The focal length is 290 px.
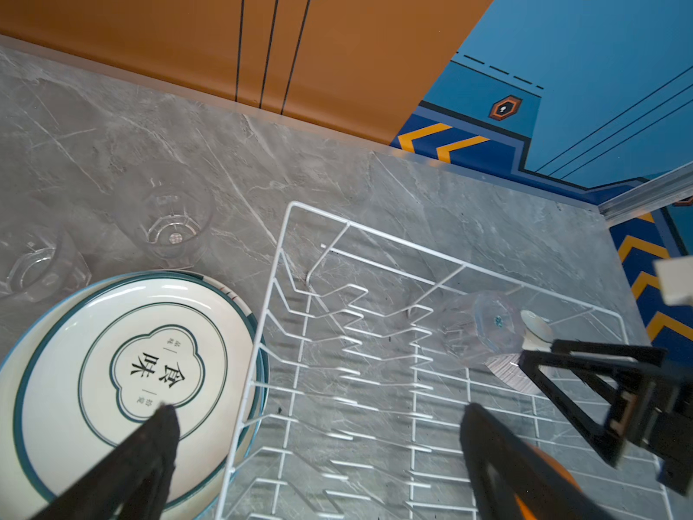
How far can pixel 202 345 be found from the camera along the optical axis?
10.83 inches

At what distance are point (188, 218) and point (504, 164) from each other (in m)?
0.591

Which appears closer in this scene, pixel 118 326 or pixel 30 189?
pixel 118 326

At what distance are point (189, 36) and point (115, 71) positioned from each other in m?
0.116

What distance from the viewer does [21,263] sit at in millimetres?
259

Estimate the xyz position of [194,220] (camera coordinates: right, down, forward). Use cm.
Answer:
(-18.6, -4.5, 33.9)

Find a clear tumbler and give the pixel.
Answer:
(479,328)

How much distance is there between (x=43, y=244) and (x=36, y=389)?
145 millimetres

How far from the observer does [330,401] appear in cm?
33.8

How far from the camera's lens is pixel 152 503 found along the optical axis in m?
0.075

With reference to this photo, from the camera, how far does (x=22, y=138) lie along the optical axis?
29.2 centimetres

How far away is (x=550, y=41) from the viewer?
0.397 metres

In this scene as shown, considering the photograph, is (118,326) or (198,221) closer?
(118,326)

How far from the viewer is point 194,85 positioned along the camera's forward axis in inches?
16.38

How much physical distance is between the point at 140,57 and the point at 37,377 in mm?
389

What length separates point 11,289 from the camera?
25.1 centimetres

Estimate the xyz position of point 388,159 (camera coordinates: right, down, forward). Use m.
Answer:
(0.070, -0.162, 0.505)

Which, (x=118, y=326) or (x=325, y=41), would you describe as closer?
(x=118, y=326)
